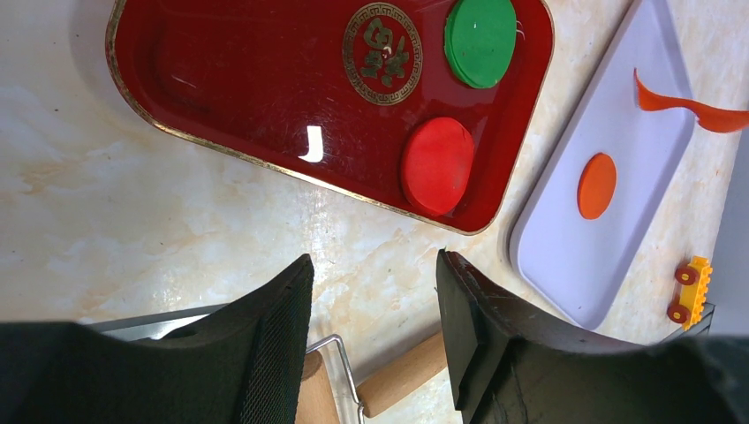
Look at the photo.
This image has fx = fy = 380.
Question: Work out the vector from the gripper's fingertips to the green disc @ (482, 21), giving x, y, z in centimetres along the camera axes x right, y down, z forward.
Answer: (6.6, -14.2, 9.5)

